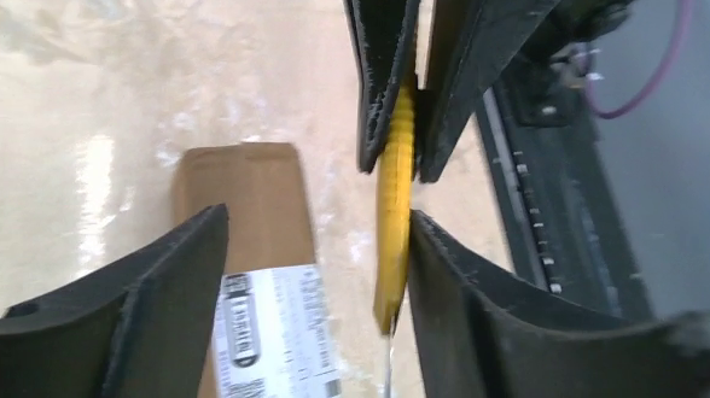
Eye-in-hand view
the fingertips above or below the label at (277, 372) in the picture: above
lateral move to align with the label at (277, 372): 23 millimetres left
